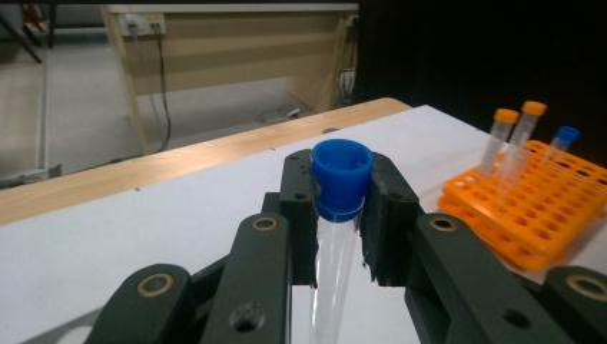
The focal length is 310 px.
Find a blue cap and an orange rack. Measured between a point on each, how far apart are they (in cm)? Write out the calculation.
Blue cap: at (342, 158), depth ≈ 11.7 cm
Orange rack: at (527, 218), depth ≈ 32.9 cm
Gap across the image ≈ 23.1 cm
Depth gap = 32.9 - 11.7 = 21.2 cm
Straight-line distance = √(gap across the image² + depth gap²) = √(23.1² + 21.2²) = 31.4 cm
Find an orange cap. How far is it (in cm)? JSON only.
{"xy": [534, 108], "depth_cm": 38.0}
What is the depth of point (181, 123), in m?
1.855
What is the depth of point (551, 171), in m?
0.408
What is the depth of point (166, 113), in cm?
152.6
